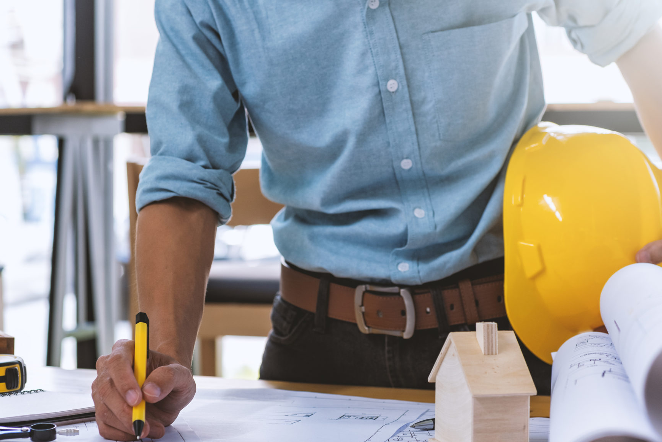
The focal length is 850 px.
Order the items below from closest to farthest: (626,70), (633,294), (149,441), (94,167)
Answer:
(633,294), (149,441), (626,70), (94,167)

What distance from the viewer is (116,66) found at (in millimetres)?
3592

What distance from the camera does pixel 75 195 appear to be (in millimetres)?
3034

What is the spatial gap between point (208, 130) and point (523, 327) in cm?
47

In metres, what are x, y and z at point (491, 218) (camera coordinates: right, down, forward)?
(0.21, 0.00, 1.12)

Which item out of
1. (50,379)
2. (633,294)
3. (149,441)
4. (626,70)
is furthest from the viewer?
(626,70)

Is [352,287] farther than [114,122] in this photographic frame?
No

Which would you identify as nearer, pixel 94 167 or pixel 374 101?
pixel 374 101

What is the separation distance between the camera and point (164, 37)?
1129 millimetres

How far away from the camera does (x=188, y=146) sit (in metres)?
1.07

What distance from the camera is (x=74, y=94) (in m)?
3.43

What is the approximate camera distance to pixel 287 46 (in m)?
1.11

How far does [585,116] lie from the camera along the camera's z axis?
258 cm

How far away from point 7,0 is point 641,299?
169 inches

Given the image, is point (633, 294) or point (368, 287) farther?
point (368, 287)

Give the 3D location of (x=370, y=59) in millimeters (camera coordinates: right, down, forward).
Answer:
(51, -208, 1101)

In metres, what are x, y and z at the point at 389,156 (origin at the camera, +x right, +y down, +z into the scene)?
(0.08, -0.09, 1.13)

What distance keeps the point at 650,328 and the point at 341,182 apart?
66 centimetres

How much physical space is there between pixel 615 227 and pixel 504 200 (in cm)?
13

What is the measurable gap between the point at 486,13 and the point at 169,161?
0.46 metres

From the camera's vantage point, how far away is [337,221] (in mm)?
1197

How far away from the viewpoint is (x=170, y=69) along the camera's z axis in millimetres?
1106

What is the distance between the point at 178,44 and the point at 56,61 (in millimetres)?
3374
